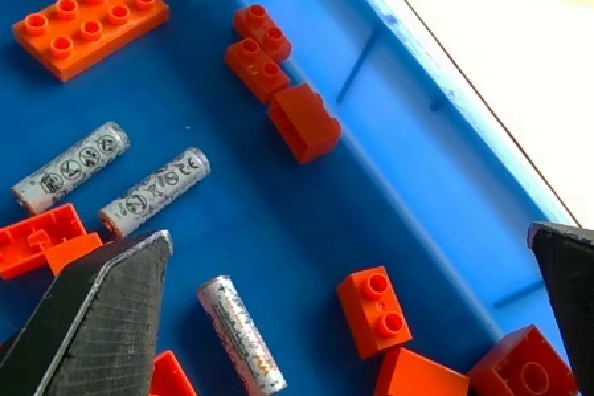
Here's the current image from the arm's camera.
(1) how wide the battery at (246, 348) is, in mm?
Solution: About 13 mm, judging by the image.
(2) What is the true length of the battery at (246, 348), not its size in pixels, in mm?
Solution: About 44 mm, I think.
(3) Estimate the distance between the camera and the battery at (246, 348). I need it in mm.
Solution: Depth: 177 mm.
